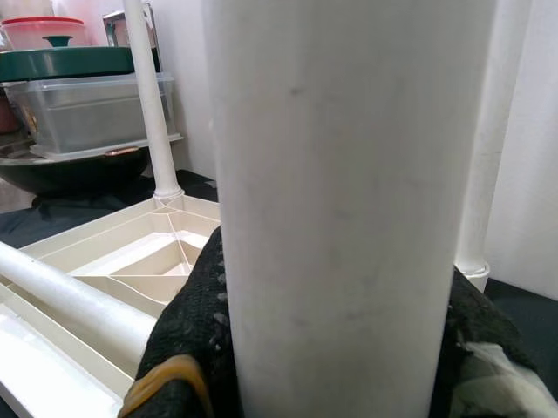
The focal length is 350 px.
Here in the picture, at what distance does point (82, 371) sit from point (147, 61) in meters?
0.42

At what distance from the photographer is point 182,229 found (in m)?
0.50

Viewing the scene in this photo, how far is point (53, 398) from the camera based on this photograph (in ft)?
0.76

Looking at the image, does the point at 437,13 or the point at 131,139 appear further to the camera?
the point at 131,139

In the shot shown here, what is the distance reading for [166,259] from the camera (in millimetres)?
408

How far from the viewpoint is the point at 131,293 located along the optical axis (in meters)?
0.33

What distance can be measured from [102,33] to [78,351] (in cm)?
92.3

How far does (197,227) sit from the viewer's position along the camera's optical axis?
0.49m

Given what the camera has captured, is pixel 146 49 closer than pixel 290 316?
No

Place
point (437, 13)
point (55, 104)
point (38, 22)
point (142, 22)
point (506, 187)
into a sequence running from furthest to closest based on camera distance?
point (38, 22) → point (55, 104) → point (142, 22) → point (506, 187) → point (437, 13)

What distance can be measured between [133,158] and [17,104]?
0.894ft

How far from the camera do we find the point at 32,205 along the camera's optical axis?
0.66 meters

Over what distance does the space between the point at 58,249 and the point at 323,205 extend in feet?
1.57

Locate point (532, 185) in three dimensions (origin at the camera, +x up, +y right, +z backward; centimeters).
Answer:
(2.3, 25.1, -35.9)

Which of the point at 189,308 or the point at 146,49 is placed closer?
the point at 189,308

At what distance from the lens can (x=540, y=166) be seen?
0.35 meters

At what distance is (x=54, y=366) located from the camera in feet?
0.84

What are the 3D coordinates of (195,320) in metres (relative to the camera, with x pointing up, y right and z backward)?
(-0.019, -0.015, -0.060)

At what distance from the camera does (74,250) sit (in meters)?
0.43

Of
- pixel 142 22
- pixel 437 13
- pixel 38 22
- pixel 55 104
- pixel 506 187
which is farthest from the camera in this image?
pixel 38 22

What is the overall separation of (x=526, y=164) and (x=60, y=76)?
2.403 ft

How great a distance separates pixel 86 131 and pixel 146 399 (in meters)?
0.73

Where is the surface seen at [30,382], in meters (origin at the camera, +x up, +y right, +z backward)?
(-0.122, -0.179, -0.243)
